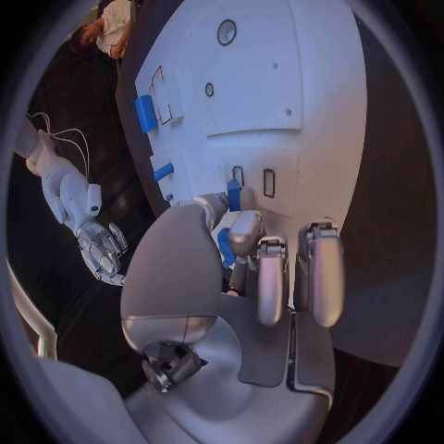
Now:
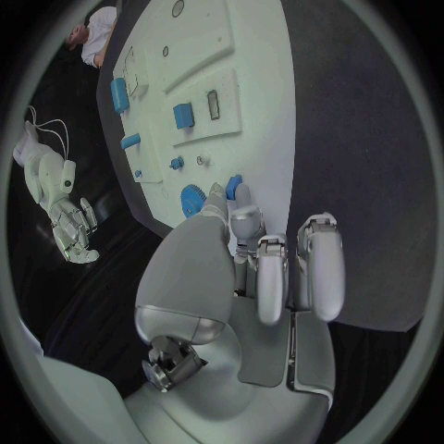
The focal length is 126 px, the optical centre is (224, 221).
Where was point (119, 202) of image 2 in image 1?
[140, 197]
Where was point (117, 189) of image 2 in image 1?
[138, 184]
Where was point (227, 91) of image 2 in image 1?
[286, 175]
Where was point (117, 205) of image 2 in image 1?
[138, 200]
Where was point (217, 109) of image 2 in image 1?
[273, 189]
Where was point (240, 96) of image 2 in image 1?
[298, 183]
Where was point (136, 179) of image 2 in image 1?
[166, 200]
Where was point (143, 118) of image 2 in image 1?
[177, 150]
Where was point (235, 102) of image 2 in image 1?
[293, 190]
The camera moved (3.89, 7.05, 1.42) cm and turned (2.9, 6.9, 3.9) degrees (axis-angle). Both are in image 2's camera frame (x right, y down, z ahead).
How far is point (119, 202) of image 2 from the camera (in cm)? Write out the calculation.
In image 1: (140, 197)
Lens distortion: too large to triangulate
Depth by eye ≈ 92.1 cm
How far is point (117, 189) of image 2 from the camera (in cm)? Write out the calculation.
In image 1: (138, 184)
Lens distortion: too large to triangulate
Depth by eye ≈ 87.7 cm
